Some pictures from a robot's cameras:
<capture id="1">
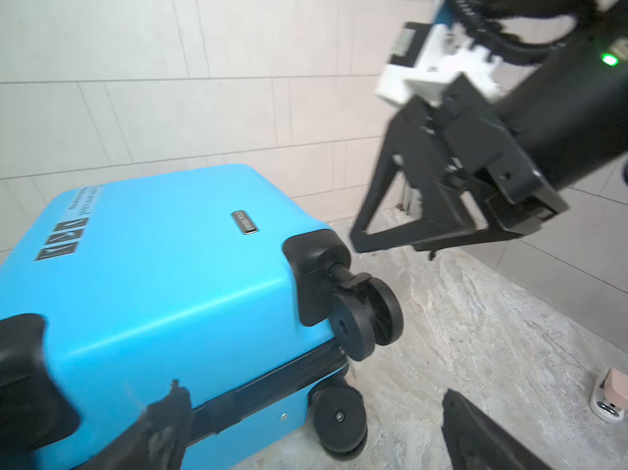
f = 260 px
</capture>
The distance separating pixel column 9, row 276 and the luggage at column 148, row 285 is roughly 12.2 cm.
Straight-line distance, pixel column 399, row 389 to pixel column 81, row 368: 32.8 cm.
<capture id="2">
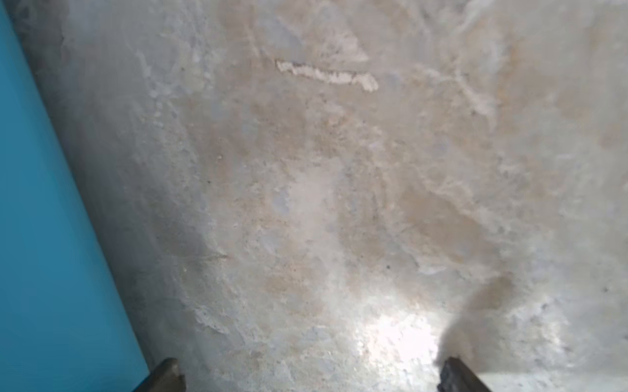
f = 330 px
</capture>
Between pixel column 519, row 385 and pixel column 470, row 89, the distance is 7.8 cm.
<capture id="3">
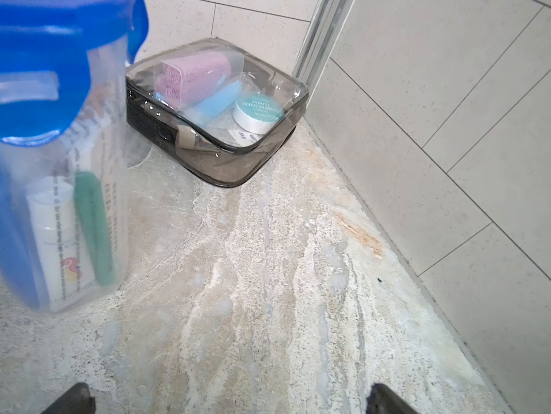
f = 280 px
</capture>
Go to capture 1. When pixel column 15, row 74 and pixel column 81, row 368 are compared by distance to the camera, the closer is pixel column 81, row 368.
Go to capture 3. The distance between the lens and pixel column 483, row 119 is 29.9 cm.
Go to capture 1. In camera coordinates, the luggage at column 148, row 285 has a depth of 19.8 cm.
